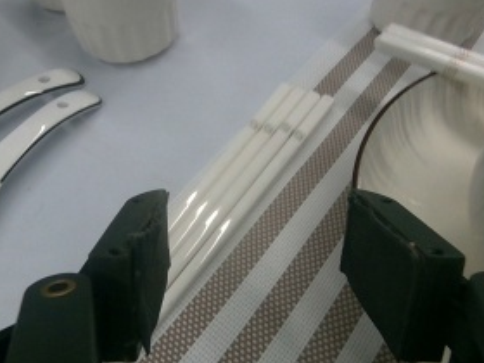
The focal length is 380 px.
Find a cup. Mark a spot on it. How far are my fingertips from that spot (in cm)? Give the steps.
Where the fingertips would meet: pixel (252, 212), depth ~ 11.2 cm
Cup: pixel (121, 12), depth ~ 18.9 cm
Ahead = object depth - fingertip depth = 18.9 - 11.2 = 7.7 cm
Right of the fingertips ~ -6.0 cm
Down from the fingertips ~ -9.7 cm
Total distance = sqrt(ahead**2 + right**2 + down**2) = sqrt(7.7**2 + (-6.0)**2 + (-9.7)**2) = 13.8 cm
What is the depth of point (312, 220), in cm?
16.8
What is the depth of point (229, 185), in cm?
17.4
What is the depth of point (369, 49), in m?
0.226
